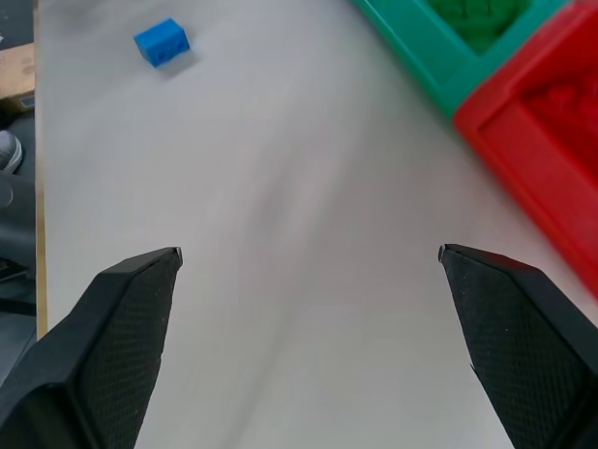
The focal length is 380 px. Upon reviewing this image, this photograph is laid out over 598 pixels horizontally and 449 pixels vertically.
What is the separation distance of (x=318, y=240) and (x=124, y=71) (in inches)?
7.66

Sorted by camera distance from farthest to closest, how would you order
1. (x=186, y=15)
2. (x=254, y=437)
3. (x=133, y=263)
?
(x=186, y=15)
(x=254, y=437)
(x=133, y=263)

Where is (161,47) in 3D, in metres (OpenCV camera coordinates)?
(-0.097, -0.125, 0.267)

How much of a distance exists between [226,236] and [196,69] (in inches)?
5.42

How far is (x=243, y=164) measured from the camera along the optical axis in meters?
0.24

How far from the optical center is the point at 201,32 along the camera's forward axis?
29.4 centimetres

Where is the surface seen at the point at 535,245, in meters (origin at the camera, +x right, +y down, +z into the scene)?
(0.122, 0.011, 0.196)

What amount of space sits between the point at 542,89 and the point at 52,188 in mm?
280

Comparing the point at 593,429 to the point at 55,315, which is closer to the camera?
the point at 593,429

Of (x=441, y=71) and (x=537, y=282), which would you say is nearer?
(x=537, y=282)

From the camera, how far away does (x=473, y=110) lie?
0.20 m

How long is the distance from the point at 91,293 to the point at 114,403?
1.9 cm

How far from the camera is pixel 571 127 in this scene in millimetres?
182

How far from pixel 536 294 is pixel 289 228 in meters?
0.16

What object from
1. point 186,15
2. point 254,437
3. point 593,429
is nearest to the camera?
point 593,429

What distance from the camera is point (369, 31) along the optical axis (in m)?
0.28

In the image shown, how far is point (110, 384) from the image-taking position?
0.06 metres

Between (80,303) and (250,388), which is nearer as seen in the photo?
(80,303)

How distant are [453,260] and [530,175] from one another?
123 millimetres

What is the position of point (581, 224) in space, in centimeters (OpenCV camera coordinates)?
(12.9, 0.0, 17.4)

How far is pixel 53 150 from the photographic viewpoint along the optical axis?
0.24 meters

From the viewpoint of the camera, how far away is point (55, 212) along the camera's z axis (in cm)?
22.2

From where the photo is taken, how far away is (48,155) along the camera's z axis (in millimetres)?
242
